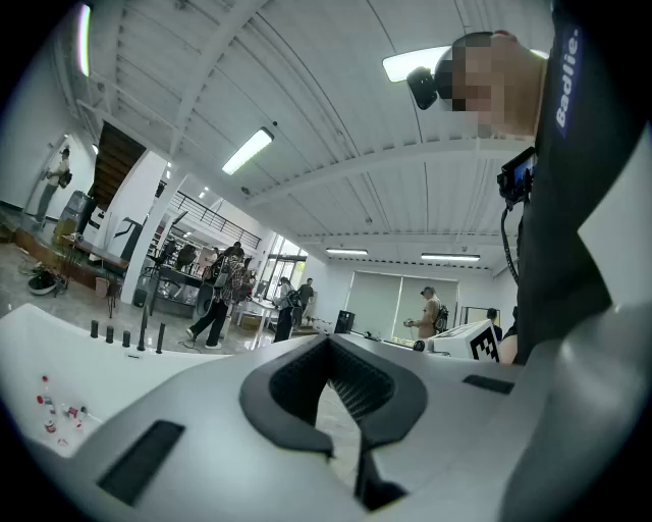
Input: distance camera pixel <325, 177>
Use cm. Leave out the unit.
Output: 193
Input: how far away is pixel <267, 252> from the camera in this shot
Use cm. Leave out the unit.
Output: 628
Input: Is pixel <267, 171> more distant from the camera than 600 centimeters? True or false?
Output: false
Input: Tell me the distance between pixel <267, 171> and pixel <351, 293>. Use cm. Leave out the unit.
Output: 437
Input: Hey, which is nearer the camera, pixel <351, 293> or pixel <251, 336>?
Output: pixel <251, 336>
